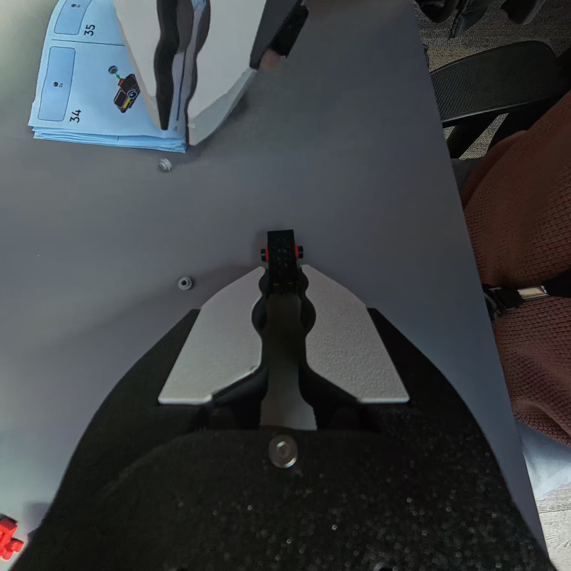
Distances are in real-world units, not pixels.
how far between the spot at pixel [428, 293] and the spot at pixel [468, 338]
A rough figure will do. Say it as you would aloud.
Four centimetres.
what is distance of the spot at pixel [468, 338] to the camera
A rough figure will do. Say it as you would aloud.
Fifteen centimetres.
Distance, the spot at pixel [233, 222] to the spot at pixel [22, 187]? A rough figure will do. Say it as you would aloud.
Fourteen centimetres.
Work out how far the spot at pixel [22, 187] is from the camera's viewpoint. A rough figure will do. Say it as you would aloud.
Sixteen centimetres.
